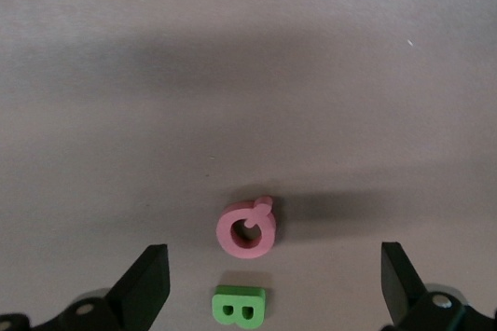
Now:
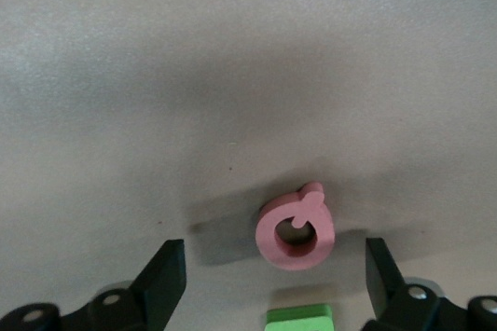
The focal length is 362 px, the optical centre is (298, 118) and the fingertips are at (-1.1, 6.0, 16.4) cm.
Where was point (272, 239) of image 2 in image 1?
[228, 233]
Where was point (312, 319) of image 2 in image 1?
[249, 297]
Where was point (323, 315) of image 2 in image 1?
[257, 295]
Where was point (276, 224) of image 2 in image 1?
[233, 222]
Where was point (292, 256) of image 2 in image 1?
[241, 248]
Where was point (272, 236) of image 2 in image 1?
[229, 230]
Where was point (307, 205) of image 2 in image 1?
[257, 212]
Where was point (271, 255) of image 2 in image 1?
[226, 245]
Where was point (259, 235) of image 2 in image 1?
[219, 228]
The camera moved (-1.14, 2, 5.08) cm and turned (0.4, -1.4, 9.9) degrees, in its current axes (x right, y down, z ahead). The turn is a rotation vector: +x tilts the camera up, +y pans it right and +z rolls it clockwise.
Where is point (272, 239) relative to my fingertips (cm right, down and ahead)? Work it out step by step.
In image 1: (228, 233)
Lens distortion: small
Without the rotation = (228, 233) rotated by (-0.4, 1.4, -9.9) degrees = (258, 245)
Parallax in x = 258 - 272 = -14 px
Pixels from centre = 258 - 298 = -40 px
Depth = (focal length * move right - pixels from centre * move ahead) / parallax = (362 * (-1.14) - (-40) * 5.08) / (-14) = (-412.68 - (-203.2)) / (-14) = -209.48 / (-14) = 15.0 cm
Right of the camera = (x - centre x) * depth / focal length = (272 - 298) * 15.0 / 362 = -1.1 cm
Down from the camera = (y - centre y) * depth / focal length = (239 - 118) * 15.0 / 362 = 5.0 cm
From the fingertips = (right, down, depth) - fingertips = (-1.1, 5.0, 15.0) - (-1.1, 6.0, 16.4) = (0.0, -1.0, -1.4) cm
Is that point where the fingertips would close? maybe
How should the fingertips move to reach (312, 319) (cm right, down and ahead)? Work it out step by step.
In image 1: (249, 297)
Lens distortion: small
Without the rotation = (249, 297) rotated by (-0.4, 1.4, -9.9) degrees = (290, 305)
Parallax in x = 290 - 312 = -22 px
Pixels from centre = 290 - 298 = -8 px
Depth = (focal length * move right - pixels from centre * move ahead) / parallax = (362 * (-1.14) - (-8) * 5.08) / (-22) = (-412.68 - (-40.64)) / (-22) = -372.04 / (-22) = 16.9 cm
Right of the camera = (x - centre x) * depth / focal length = (312 - 298) * 16.9 / 362 = 0.7 cm
Down from the camera = (y - centre y) * depth / focal length = (319 - 118) * 16.9 / 362 = 9.4 cm
From the fingertips = (right, down, depth) - fingertips = (0.7, 9.4, 16.9) - (-1.1, 6.0, 16.4) = (1.8, 3.4, 0.5) cm
Is that point where the fingertips would close? no
